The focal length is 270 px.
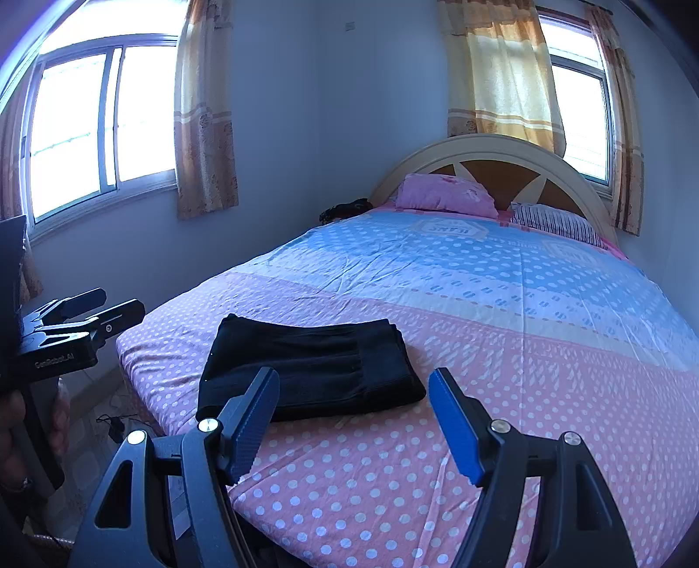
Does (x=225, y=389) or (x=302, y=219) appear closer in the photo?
(x=225, y=389)

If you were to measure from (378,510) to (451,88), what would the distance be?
220.1 cm

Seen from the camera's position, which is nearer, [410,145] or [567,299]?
[567,299]

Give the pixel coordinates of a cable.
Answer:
(118, 424)

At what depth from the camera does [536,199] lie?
1.438 m

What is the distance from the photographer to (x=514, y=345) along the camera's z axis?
0.389 m

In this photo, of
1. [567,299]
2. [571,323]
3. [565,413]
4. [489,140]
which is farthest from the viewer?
[489,140]

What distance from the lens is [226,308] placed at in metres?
0.516

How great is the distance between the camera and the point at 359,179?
2.105 metres

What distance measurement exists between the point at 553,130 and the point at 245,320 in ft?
7.024

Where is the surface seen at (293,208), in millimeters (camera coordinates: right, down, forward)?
(-460, -741, 2024)

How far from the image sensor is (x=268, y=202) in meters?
1.783

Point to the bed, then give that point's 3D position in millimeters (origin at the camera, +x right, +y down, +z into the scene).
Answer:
(503, 393), at (201, 122, 302)

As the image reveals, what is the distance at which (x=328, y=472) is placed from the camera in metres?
0.227

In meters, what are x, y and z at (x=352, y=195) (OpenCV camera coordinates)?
(0.013, -0.912, 2.191)

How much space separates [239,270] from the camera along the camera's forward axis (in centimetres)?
69.6

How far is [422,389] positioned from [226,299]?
45.0 cm

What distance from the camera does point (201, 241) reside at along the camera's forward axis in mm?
1366

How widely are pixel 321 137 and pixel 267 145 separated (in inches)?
26.42
